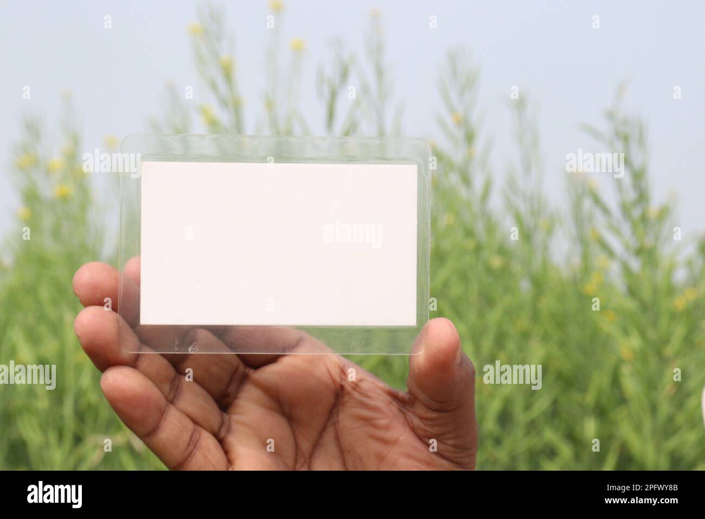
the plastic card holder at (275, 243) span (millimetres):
96
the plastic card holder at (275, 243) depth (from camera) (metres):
0.303
